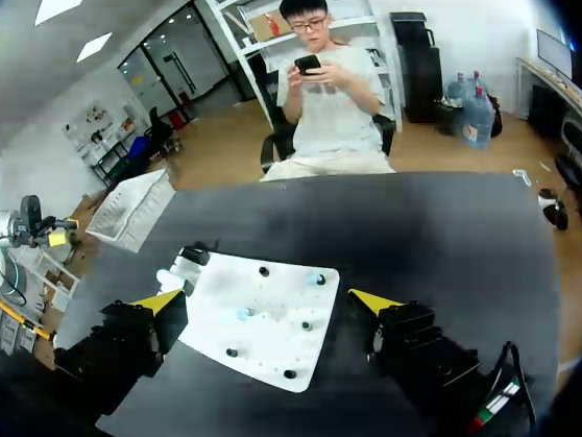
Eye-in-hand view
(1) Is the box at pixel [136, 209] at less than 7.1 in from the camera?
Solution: nope
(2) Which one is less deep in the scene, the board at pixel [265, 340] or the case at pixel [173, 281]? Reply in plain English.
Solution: the board
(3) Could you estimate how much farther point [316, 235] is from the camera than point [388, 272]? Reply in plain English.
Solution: Looks like 2.9 in.
